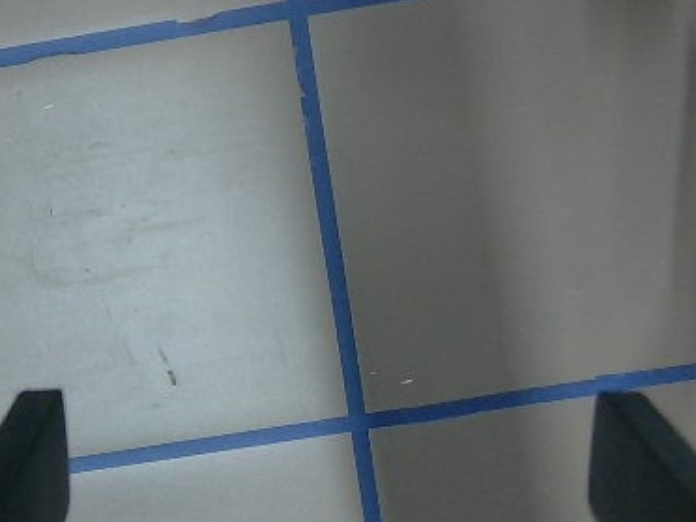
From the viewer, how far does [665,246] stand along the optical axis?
0.506m

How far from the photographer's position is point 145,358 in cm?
49.8

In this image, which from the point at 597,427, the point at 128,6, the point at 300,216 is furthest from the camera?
the point at 300,216

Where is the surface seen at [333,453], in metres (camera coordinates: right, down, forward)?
(-0.009, 0.112, 0.523)

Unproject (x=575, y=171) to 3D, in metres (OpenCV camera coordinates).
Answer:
(0.124, -0.050, 0.491)

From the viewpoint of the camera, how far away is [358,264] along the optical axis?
0.495 m

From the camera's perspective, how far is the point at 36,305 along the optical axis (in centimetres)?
48.5

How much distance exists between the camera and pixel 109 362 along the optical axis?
1.632ft

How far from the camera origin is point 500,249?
0.499 m

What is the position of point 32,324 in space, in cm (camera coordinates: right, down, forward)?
(-17.9, 3.7, 48.8)

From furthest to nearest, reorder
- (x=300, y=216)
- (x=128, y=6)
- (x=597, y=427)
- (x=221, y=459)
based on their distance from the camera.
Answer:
1. (x=221, y=459)
2. (x=300, y=216)
3. (x=128, y=6)
4. (x=597, y=427)

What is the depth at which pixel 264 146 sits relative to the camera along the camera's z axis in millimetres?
473

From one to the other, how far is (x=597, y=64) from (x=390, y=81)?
0.111 m

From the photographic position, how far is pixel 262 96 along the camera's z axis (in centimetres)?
46.6

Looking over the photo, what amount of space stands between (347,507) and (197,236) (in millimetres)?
186

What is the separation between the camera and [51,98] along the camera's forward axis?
1.498 feet

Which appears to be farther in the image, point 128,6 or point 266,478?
point 266,478

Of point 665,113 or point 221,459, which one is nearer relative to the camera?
point 665,113

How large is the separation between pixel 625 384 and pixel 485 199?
0.138 metres

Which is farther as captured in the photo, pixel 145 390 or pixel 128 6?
pixel 145 390

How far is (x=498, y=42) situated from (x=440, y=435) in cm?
22.6

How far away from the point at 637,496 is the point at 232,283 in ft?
1.226

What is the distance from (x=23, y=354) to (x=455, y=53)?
0.967 feet
